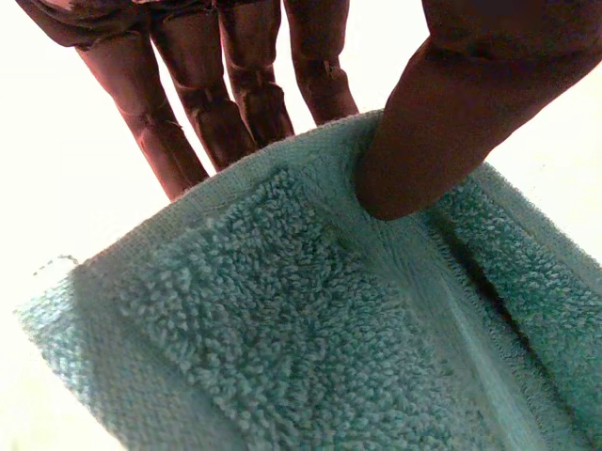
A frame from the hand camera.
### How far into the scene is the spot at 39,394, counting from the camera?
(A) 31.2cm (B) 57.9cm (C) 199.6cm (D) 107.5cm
(B)

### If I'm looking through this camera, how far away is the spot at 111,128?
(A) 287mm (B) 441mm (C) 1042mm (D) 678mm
(D)

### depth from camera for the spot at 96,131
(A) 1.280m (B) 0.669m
(B)

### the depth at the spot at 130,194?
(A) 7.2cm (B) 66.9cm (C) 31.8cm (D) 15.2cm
(B)

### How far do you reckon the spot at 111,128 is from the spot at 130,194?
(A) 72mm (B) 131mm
(B)

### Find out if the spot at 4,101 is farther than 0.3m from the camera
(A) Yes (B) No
(A)

